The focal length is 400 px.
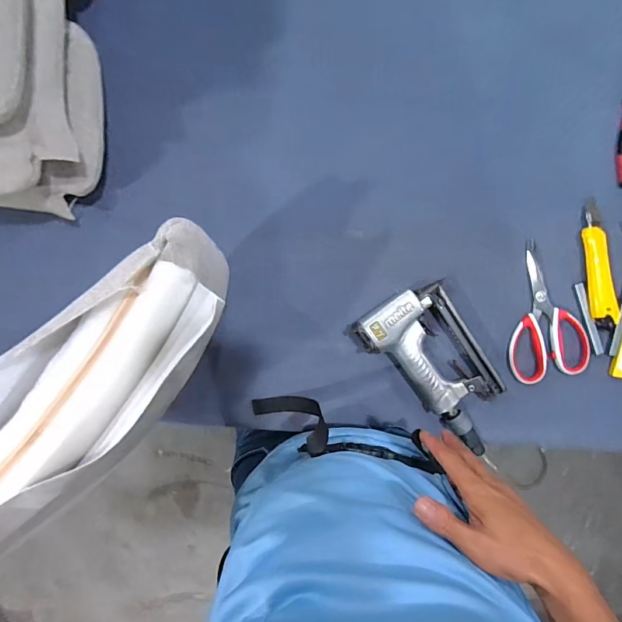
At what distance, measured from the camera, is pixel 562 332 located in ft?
1.705

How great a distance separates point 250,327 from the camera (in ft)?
1.864

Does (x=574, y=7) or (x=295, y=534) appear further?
(x=574, y=7)

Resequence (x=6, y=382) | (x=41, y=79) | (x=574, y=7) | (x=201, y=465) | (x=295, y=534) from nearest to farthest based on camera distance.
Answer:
(x=295, y=534) < (x=6, y=382) < (x=41, y=79) < (x=574, y=7) < (x=201, y=465)

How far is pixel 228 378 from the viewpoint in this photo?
1.886 ft

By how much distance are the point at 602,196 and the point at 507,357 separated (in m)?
0.240

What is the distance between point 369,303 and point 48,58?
43.3cm

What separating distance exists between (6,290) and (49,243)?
0.325 ft

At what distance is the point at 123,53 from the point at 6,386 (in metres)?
0.415

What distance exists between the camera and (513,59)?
0.524m

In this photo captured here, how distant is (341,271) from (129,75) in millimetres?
348

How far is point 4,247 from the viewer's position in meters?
0.603

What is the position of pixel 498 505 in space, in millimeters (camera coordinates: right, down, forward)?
(163, 170, 315)

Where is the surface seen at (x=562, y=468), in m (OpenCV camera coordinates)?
(0.837, 0.528, 1.208)

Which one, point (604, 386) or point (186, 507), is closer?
point (604, 386)

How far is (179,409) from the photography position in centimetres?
56.7

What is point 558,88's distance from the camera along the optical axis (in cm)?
51.7

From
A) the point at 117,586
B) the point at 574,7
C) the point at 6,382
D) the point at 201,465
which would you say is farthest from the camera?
the point at 117,586

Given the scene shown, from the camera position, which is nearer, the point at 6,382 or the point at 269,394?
the point at 6,382

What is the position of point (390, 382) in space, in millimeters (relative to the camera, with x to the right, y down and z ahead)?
(116, 107, 558)

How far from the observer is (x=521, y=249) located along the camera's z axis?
1.741 ft

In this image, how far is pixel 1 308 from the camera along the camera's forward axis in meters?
0.626

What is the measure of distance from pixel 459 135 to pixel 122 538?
5.382 ft
